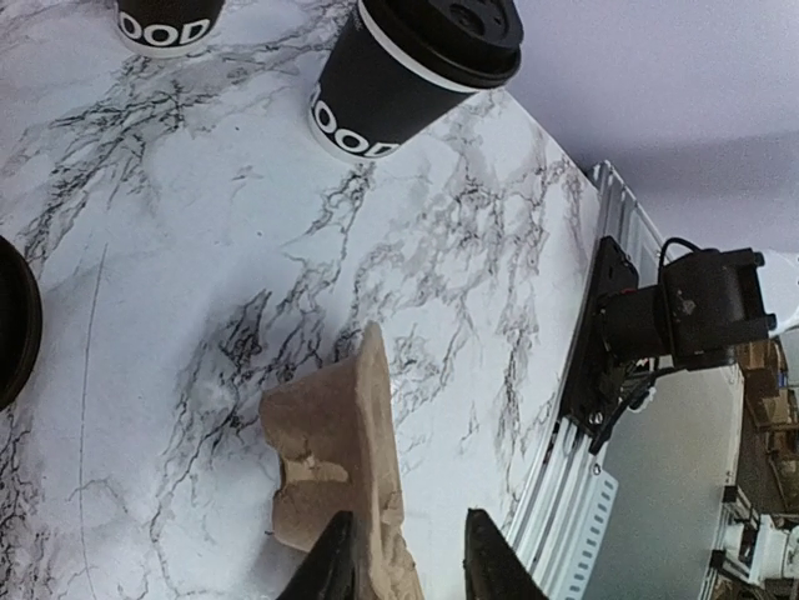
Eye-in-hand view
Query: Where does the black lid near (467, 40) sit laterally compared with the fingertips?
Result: Right by 24 mm.
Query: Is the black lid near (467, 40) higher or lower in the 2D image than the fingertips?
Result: Higher.
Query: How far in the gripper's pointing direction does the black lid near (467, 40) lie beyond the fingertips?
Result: 120 mm.
